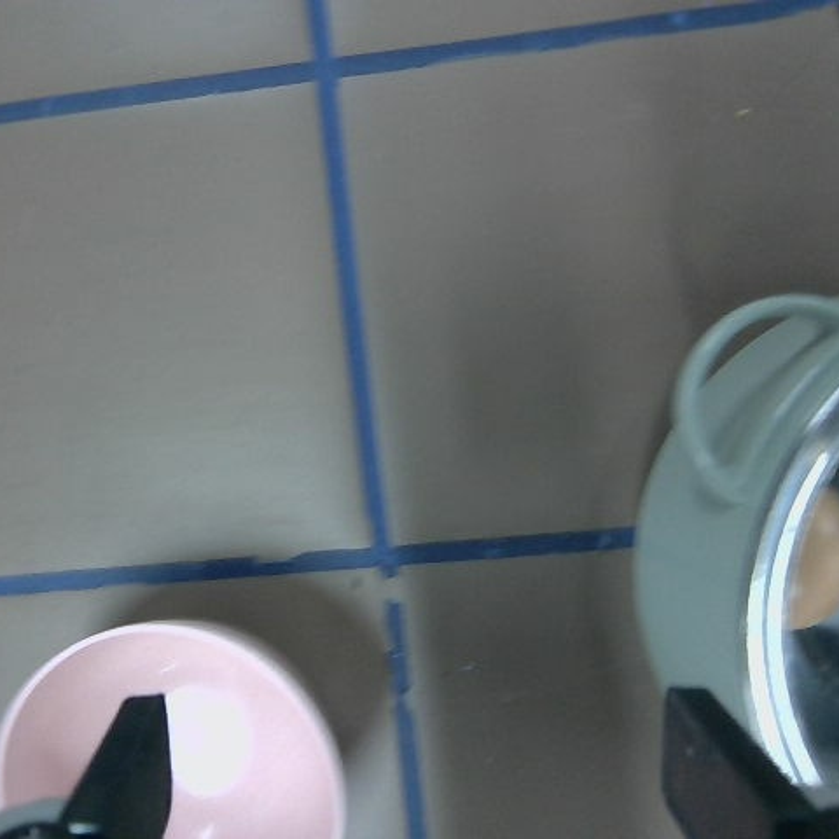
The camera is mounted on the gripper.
> How far ahead along the tool axis is the pot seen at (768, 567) from the TCP (centimeters)? A rough figure will do. Spell it out.
eleven centimetres
> State the lateral offset of the pot with respect to the gripper tips. I need it in centimeters. A rough figure will do. Spell it out.
right thirteen centimetres
